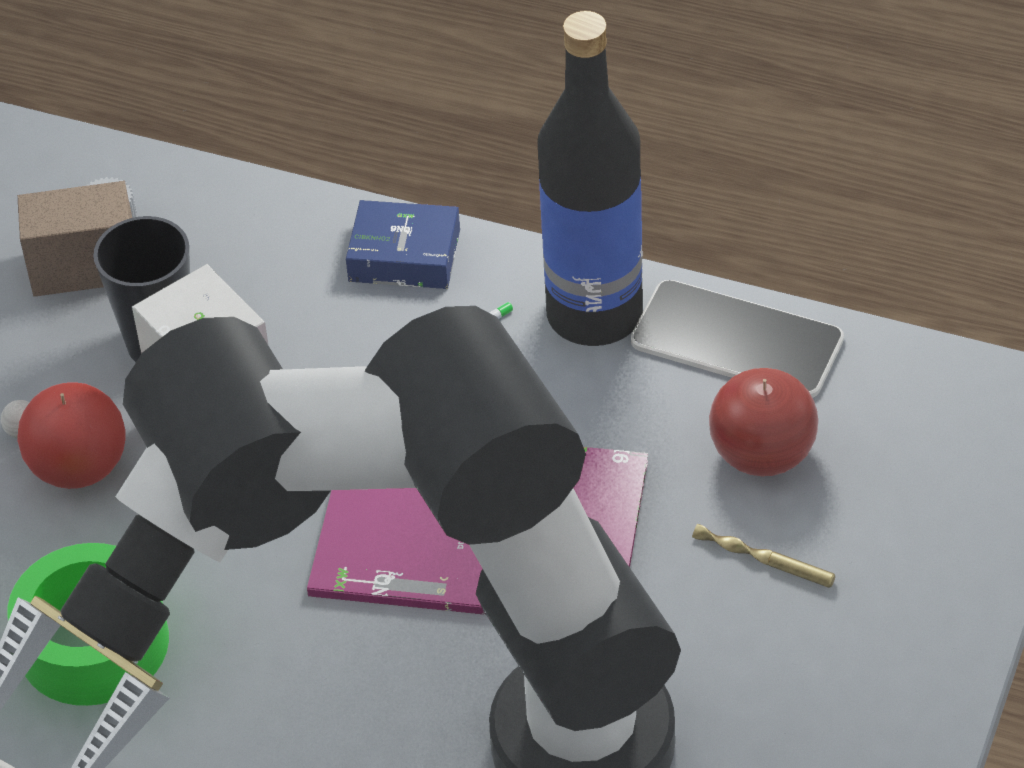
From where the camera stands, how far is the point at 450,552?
7.389ft

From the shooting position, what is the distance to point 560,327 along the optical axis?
2.390 meters

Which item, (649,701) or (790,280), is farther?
(790,280)

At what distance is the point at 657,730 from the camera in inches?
83.14

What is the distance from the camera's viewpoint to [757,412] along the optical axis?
7.371 feet

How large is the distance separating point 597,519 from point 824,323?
10.21 inches

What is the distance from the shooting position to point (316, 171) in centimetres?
362.3

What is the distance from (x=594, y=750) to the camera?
6.853 ft

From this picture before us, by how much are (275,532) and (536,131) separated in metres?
1.815

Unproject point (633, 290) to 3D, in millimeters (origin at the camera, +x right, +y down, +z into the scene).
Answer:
(93, -72, 2365)

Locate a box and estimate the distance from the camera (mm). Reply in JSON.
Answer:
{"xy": [403, 244], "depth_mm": 2431}

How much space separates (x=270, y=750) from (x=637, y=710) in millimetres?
260

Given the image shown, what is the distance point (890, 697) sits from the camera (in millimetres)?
2164

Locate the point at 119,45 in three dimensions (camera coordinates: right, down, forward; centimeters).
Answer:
(-48.2, -41.5, 378.0)

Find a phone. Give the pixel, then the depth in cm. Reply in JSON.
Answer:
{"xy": [734, 335], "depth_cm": 238.0}

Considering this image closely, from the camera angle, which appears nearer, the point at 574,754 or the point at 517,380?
the point at 517,380

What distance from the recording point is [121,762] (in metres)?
2.156

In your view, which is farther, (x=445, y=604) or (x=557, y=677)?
(x=445, y=604)

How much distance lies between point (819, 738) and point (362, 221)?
0.588 m
